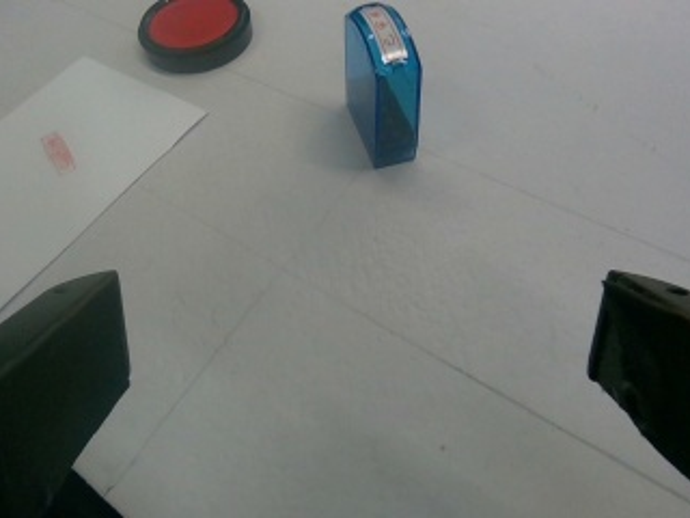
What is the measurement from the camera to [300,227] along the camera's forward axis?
212 mm

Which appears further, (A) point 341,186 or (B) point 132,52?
(B) point 132,52

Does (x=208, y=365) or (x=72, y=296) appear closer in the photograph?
(x=72, y=296)

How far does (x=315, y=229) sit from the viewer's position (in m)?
0.21

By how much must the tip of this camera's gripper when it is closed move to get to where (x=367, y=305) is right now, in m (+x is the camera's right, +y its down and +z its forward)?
(0.008, 0.010, 0.080)

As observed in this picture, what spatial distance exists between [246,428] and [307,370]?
0.100 feet

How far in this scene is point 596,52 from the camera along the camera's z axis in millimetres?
268

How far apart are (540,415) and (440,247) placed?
76 millimetres

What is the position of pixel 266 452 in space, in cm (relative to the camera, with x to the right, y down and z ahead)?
(-2.8, 6.8, 16.4)

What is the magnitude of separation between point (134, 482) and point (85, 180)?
15.1 centimetres

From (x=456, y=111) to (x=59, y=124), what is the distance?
0.22 metres

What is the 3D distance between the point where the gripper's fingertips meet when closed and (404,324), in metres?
0.08

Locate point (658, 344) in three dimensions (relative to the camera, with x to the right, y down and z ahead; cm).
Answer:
(5.0, 1.4, 7.9)

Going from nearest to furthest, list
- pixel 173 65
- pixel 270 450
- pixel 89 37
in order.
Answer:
pixel 270 450, pixel 173 65, pixel 89 37

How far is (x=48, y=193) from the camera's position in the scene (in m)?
0.23

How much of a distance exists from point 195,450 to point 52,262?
0.11 metres

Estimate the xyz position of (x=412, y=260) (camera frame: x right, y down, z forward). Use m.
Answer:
(0.029, 0.000, 0.202)

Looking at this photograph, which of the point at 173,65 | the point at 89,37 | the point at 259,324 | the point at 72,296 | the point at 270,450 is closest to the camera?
the point at 72,296

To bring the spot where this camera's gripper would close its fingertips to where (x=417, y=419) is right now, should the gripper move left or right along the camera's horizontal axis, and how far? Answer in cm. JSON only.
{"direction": "right", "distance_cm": 2.4}

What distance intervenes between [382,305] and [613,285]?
111 mm

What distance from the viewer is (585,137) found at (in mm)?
237

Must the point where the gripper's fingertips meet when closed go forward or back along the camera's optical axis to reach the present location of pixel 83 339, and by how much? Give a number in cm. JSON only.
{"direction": "back", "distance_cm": 3.9}

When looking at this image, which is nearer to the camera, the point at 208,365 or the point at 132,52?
the point at 208,365

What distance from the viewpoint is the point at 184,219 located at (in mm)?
216

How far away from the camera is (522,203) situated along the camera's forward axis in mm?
217

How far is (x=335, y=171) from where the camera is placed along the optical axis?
229mm

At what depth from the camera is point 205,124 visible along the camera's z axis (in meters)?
0.25
